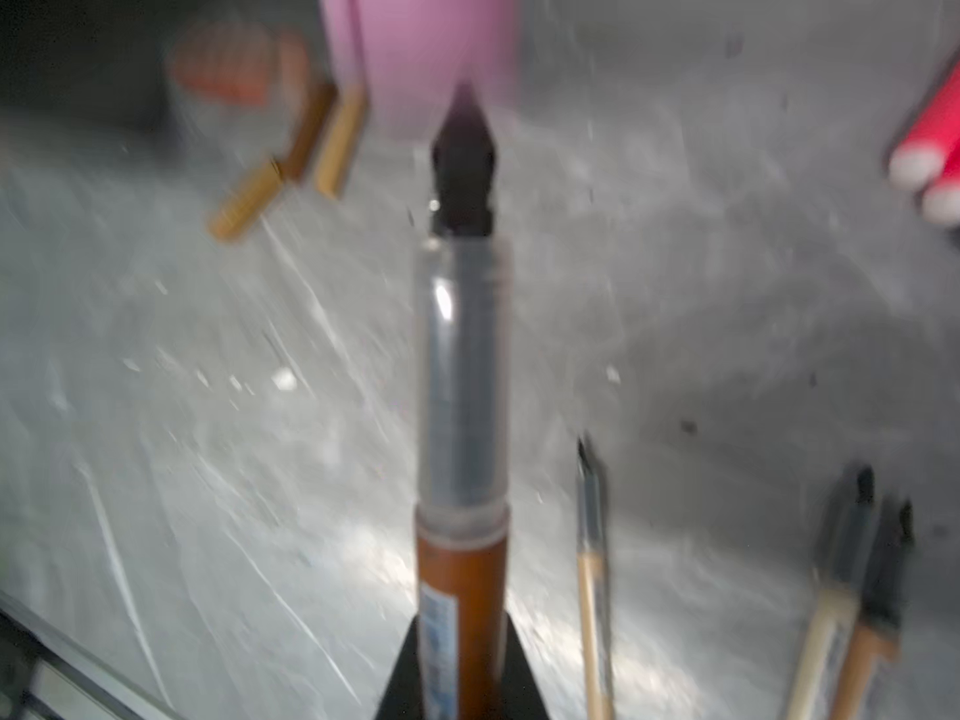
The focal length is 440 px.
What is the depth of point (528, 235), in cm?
21.4
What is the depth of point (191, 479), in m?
0.266
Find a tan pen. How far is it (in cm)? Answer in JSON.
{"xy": [593, 568], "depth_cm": 18.7}
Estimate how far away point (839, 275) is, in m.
0.172
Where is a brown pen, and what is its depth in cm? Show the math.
Location: (873, 642)
Endpoints: (850, 642), (897, 655)
Span in the image = √((897 - 850)² + (655 - 642)²) = 49 px
Real span ≈ 1.7 cm
Depth = focal length × real span / span in the image = 440 × 1.7 / 49 = 15.3 cm
